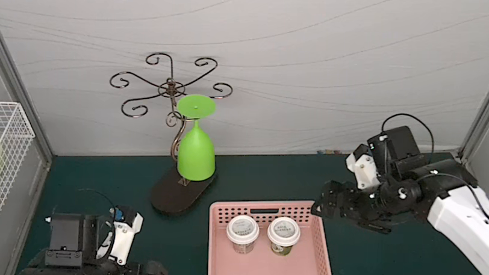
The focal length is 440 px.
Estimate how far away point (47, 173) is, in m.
1.216
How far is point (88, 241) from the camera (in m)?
0.620
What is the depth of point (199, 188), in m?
1.146
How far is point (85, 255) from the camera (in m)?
0.591
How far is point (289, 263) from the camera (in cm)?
102.0
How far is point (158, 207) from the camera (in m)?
1.112
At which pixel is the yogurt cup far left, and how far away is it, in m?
(243, 230), 0.992 m
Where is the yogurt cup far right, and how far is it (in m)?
(283, 231), 0.997 m
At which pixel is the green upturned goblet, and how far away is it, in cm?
(194, 166), 93.2 cm
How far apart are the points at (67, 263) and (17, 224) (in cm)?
62.4
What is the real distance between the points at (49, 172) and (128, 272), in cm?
65.1
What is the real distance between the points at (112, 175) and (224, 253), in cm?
40.8
